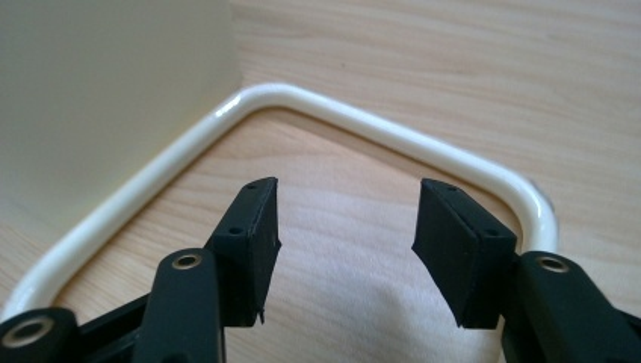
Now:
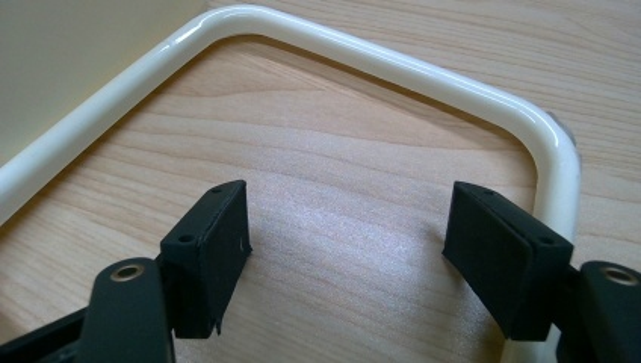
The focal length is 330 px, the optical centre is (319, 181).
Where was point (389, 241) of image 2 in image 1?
[394, 290]
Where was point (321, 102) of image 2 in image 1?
[338, 165]
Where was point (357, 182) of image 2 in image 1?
[368, 237]
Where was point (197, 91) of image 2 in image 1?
[233, 154]
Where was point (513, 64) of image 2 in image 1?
[505, 132]
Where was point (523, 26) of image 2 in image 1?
[515, 98]
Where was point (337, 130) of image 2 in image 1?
[351, 191]
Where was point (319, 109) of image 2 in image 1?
[336, 172]
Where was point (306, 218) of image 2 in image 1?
[324, 268]
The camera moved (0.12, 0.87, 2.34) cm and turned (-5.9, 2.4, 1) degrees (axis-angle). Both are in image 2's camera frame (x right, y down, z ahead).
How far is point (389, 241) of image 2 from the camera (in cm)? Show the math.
Match in image 1: (394, 290)
Lens distortion: small
Corrected for the turn = (394, 290) rotated by (5.9, -2.4, -1) degrees = (379, 252)
Parallax in y = 252 - 241 = 11 px
Pixels from centre = 252 - 181 = 71 px
Depth = (focal length * move down - pixels from centre * move ahead) / parallax = (330 * 0.87 - 71 * 2.34) / 11 = (287.1 - 166.14) / 11 = 120.96 / 11 = 11.0 cm
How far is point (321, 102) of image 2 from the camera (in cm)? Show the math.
Match in image 1: (338, 165)
Lens distortion: small
Corrected for the turn = (338, 165) rotated by (5.9, -2.4, -1) degrees = (324, 130)
Parallax in y = 130 - 102 = 28 px
Pixels from centre = 130 - 181 = -51 px
Depth = (focal length * move down - pixels from centre * move ahead) / parallax = (330 * 0.87 - (-51) * 2.34) / 28 = (287.1 - (-119.34)) / 28 = 406.44 / 28 = 14.5 cm
